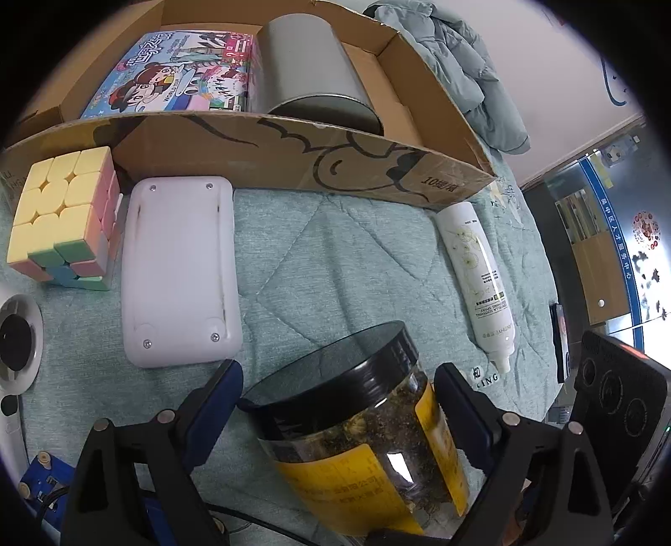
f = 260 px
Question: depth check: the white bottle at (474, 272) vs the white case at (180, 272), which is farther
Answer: the white bottle

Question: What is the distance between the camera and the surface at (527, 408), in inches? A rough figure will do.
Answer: 10in

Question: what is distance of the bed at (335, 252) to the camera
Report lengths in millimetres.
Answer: 178mm

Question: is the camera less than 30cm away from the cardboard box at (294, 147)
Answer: yes

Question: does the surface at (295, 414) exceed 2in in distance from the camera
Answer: yes

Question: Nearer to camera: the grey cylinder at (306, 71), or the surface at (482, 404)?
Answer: the surface at (482, 404)

